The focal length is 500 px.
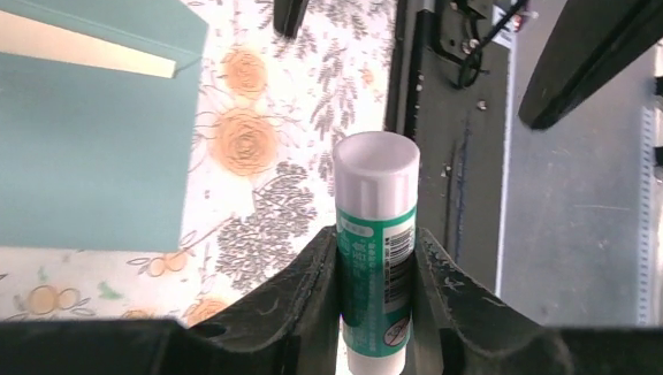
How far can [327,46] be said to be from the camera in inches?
13.37

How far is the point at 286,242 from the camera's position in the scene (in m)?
0.318

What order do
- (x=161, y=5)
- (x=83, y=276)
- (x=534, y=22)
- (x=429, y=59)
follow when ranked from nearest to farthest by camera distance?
1. (x=83, y=276)
2. (x=161, y=5)
3. (x=429, y=59)
4. (x=534, y=22)

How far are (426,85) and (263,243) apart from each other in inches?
7.39

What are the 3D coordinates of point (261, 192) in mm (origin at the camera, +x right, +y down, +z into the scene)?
(-41, 3, 308)

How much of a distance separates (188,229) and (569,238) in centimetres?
42.4

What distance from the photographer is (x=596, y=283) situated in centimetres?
56.7

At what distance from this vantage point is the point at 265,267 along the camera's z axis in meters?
0.309

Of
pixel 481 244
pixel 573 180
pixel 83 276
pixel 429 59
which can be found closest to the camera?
pixel 83 276

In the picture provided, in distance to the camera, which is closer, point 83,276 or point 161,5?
point 83,276

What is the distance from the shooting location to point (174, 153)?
0.277 meters

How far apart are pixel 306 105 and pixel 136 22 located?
110mm

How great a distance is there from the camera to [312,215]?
1.083 feet

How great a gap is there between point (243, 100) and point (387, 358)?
206 millimetres

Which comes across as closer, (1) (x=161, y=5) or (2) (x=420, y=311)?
(2) (x=420, y=311)

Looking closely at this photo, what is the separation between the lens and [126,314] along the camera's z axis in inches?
10.30

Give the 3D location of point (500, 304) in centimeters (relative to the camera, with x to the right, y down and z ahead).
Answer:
(3.0, 2.1, 8.5)

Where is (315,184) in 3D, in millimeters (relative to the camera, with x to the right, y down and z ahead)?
(-9, -2, 331)

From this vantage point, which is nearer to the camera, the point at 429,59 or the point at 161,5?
the point at 161,5

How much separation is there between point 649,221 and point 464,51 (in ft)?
1.520

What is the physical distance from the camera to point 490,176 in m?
0.442

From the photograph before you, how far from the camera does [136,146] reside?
265 millimetres

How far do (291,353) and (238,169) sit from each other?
0.243 meters
